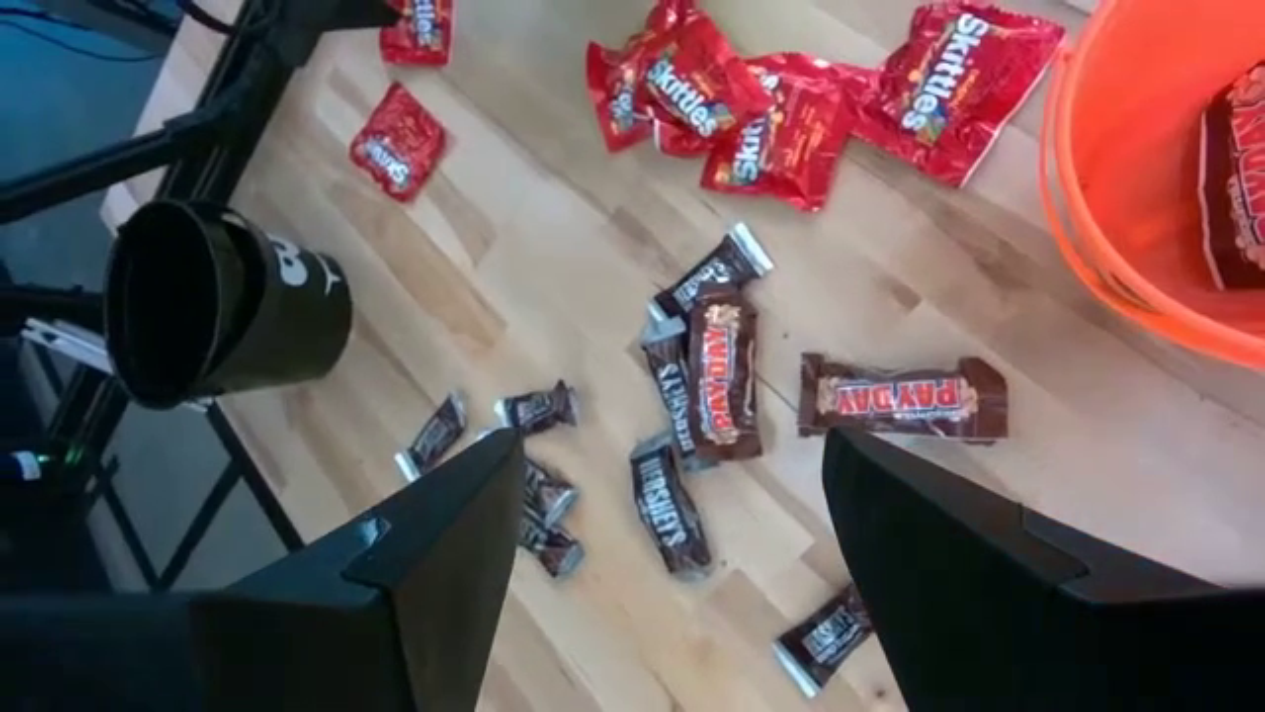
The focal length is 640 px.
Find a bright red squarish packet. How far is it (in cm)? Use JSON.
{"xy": [398, 145], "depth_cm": 49.0}
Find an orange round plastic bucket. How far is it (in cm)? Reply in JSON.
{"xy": [1161, 52], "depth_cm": 23.3}
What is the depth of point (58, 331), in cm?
55.0
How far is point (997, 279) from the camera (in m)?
0.306
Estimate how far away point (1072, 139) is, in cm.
20.7
